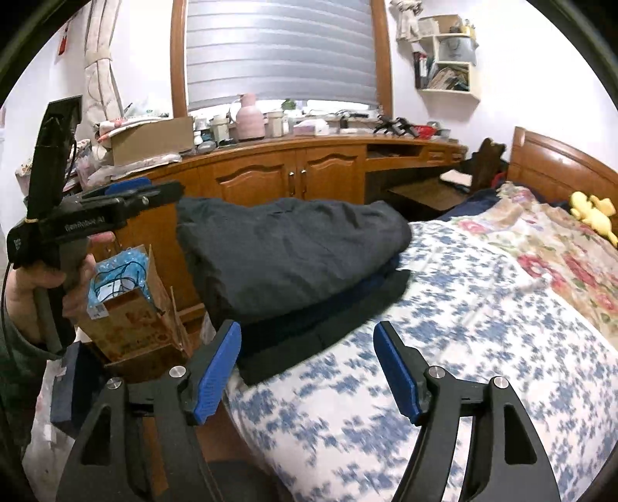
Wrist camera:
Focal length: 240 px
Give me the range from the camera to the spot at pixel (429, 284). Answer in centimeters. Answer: The spot at pixel (429, 284) sits about 38.7 cm away.
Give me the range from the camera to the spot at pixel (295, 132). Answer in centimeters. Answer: The spot at pixel (295, 132) sits about 89.8 cm away.
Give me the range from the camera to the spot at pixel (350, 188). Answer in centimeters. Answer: The spot at pixel (350, 188) sits about 103.7 cm away.
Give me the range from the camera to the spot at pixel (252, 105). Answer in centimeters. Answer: The spot at pixel (252, 105) sits about 88.1 cm away.
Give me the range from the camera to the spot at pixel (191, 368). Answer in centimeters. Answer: The spot at pixel (191, 368) sits about 7.6 cm away.
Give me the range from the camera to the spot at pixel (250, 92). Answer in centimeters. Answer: The spot at pixel (250, 92) sits about 101.1 cm away.
